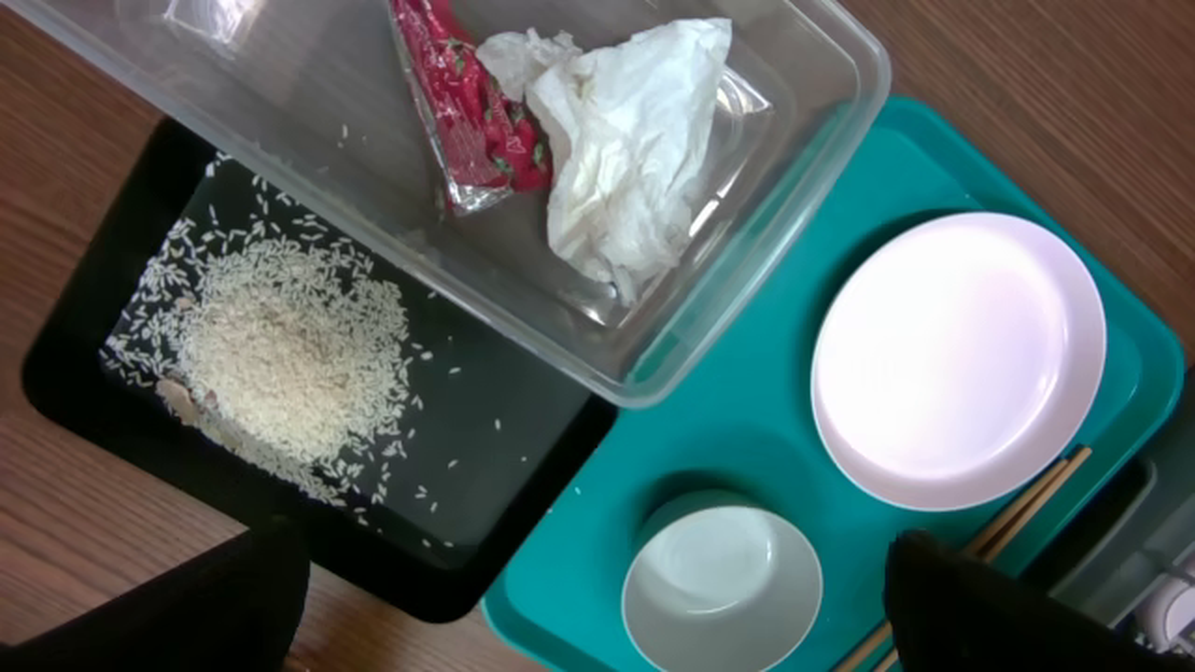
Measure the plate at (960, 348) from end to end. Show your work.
Physical size ≈ 19.0 cm
Edges: (845, 474), (1071, 248)
Apparent size = √((1071 - 845)² + (474 - 248)²) = 320 px
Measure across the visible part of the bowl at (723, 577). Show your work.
Physical size ≈ 11.9 cm
Edges: (626, 581), (820, 581)
Apparent size = 820 - 626 = 194 px
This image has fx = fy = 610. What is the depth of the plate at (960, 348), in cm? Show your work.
Depth = focal length · physical size / apparent size = 610 · 19.0 / 320 = 36.2 cm
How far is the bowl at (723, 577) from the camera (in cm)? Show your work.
Depth = focal length · physical size / apparent size = 610 · 11.9 / 194 = 37.4 cm
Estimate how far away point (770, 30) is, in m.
0.293
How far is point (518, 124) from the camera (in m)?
0.308
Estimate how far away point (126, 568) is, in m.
0.383
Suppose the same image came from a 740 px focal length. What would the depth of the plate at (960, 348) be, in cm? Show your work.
Depth = focal length · physical size / apparent size = 740 · 19.0 / 320 = 43.9 cm
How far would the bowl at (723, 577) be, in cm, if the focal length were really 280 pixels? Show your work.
Depth = focal length · physical size / apparent size = 280 · 11.9 / 194 = 17.2 cm
